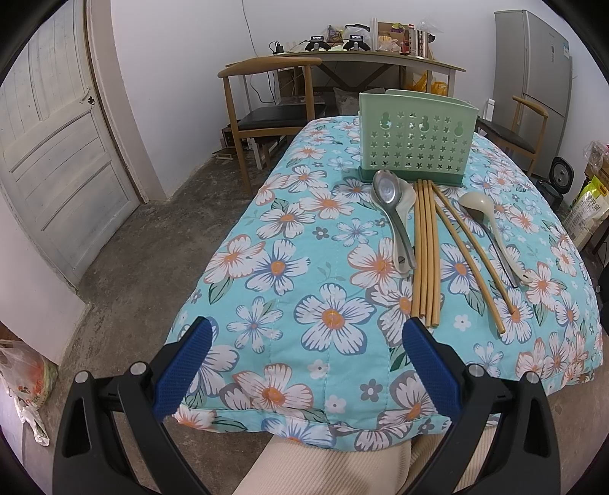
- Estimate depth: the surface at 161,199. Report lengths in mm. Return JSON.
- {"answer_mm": 1382}
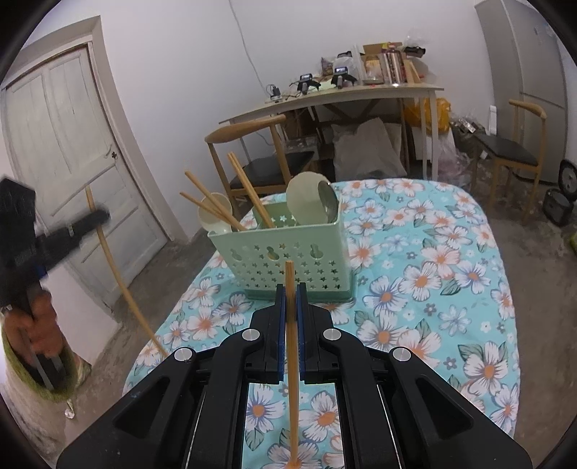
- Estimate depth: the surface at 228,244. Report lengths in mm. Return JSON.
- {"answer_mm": 296}
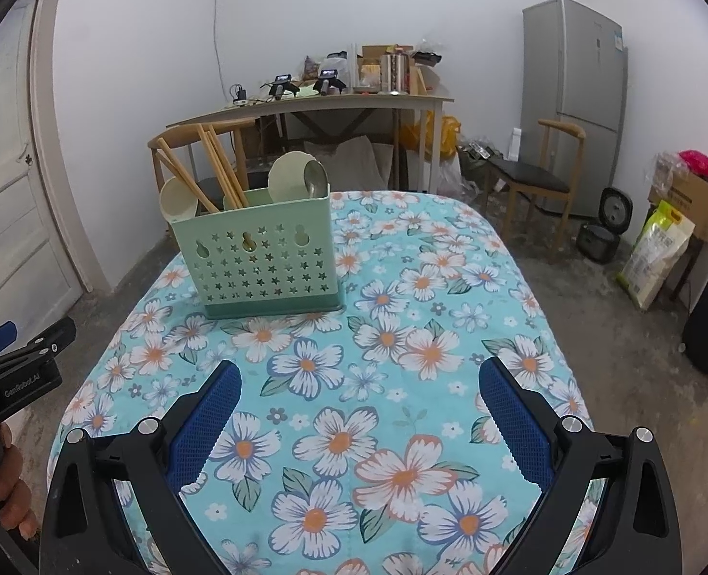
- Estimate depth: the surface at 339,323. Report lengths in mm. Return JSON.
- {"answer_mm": 337}
